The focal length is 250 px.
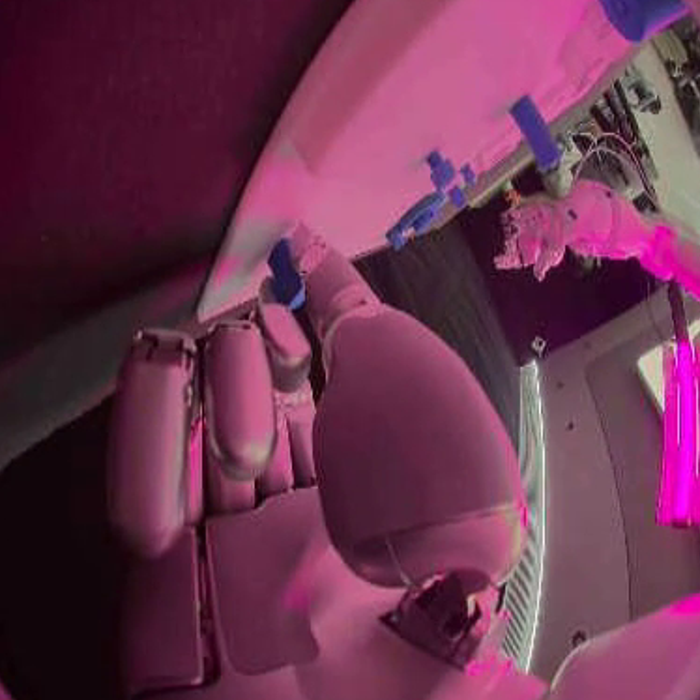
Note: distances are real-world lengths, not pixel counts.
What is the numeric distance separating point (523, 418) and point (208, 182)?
268.7cm

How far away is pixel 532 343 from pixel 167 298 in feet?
11.066

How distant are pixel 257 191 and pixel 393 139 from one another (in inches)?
2.03

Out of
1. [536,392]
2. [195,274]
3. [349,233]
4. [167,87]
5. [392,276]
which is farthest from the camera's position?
[536,392]

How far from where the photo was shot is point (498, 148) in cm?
20.6

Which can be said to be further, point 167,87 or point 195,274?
point 195,274

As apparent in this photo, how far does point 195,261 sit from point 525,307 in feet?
10.619

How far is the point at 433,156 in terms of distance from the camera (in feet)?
0.350

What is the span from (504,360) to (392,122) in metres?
2.541

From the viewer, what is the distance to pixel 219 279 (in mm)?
116

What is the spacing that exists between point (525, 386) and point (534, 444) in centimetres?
76.7

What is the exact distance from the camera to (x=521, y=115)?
0.333ft

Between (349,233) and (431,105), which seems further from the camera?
(349,233)

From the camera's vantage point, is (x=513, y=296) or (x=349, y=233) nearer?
(x=349, y=233)

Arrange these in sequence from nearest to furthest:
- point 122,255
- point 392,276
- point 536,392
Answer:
1. point 122,255
2. point 392,276
3. point 536,392

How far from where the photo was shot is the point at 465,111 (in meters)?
0.084

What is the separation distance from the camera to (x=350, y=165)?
7.6cm

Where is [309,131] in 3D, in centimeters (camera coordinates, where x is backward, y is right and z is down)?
(-6.2, -1.1, -5.1)

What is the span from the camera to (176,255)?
0.084 meters

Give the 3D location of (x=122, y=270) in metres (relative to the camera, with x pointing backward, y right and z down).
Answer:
(-0.066, -0.082, -0.022)

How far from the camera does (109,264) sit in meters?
0.059

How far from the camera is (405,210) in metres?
0.248

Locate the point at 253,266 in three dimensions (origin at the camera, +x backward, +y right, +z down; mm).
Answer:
(-133, -55, -38)
